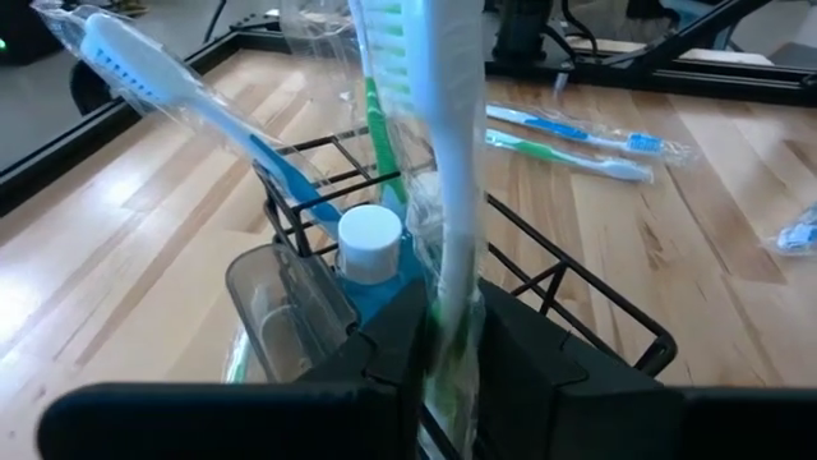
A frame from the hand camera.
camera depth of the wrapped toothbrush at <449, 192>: 78 millimetres.
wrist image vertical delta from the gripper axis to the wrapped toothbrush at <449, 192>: 36 millimetres up.
